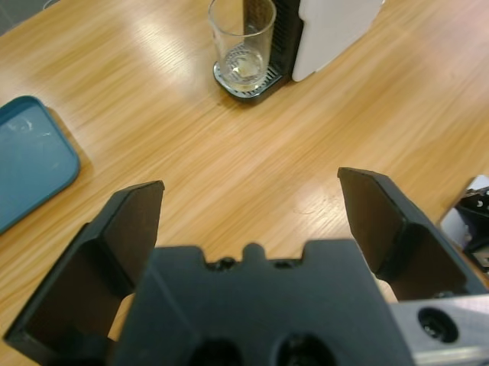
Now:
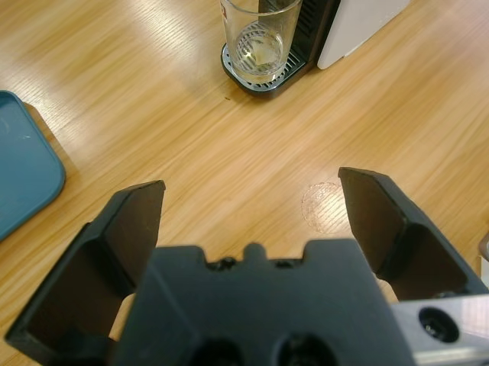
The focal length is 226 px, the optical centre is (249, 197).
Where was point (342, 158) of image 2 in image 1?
[315, 154]
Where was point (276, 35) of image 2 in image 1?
[257, 53]
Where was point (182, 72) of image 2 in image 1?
[181, 83]
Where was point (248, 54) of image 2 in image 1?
[235, 69]
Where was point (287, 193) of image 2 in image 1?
[268, 180]
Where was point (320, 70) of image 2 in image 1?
[295, 82]
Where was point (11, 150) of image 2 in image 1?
[32, 145]
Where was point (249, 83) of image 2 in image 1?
[236, 91]
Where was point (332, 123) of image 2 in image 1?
[306, 124]
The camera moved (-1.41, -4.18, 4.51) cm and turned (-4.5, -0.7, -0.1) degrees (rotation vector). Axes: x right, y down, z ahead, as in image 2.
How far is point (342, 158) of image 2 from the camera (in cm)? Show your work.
Match in image 1: (315, 154)
Lens distortion: small
Without the rotation = (315, 154) rotated by (4.5, 0.7, 0.1) degrees = (319, 135)
Shift in x = 319 − 342 = -23 px
Pixels from centre = 319 − 249 = 70 px
Depth = (focal length × move right − pixels from centre × move ahead) ÷ shift = (226 × (-1.41) − 70 × 4.51) ÷ (-23) = (-318.66 − 315.7) ÷ (-23) = -634.36 ÷ (-23) = 27.6 cm
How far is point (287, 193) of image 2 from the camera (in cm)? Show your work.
Match in image 1: (268, 180)
Lens distortion: small
Without the rotation = (268, 180) rotated by (4.5, 0.7, 0.1) degrees = (271, 162)
Shift in y = 162 − 193 = -31 px
Pixels from centre = 162 − 197 = -35 px
Depth = (focal length × move down − pixels from centre × move ahead) ÷ shift = (226 × (-4.18) − (-35) × 4.51) ÷ (-31) = (-944.68 − (-157.85)) ÷ (-31) = -786.83 ÷ (-31) = 25.4 cm
